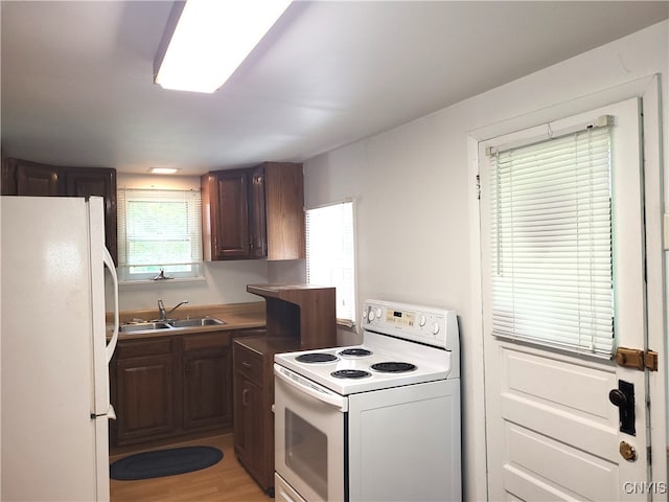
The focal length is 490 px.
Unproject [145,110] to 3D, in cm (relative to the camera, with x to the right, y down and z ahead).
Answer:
(-93, -69, 243)

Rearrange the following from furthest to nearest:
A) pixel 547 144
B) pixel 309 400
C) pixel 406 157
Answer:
pixel 406 157 > pixel 309 400 > pixel 547 144

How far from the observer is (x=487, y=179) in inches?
88.3

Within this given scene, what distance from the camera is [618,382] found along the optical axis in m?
1.71

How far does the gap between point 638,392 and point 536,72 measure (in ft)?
4.14

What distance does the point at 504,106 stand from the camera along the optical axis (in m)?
2.17

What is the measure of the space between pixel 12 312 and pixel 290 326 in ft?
6.89

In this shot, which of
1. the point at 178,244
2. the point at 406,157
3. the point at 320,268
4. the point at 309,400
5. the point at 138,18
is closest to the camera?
the point at 138,18

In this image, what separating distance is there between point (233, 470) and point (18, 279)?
7.06 ft

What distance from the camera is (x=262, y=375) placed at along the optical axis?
306cm

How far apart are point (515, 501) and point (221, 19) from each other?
2.17 meters

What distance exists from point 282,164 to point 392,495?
2.64m

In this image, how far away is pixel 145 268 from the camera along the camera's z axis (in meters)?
4.49

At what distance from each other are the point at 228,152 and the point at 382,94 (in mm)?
1601

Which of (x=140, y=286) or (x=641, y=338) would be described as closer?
(x=641, y=338)

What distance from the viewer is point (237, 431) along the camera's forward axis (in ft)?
11.5

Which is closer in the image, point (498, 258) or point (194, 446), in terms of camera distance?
point (498, 258)

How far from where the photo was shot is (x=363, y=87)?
2.15 m

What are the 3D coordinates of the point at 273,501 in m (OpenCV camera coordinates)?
(-0.37, 1.52, 3.00)

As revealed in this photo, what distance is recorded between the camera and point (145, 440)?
12.5 feet

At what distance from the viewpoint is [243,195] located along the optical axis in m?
4.25

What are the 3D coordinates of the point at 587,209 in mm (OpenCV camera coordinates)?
(914, -149, 1782)

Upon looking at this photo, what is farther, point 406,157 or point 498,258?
point 406,157
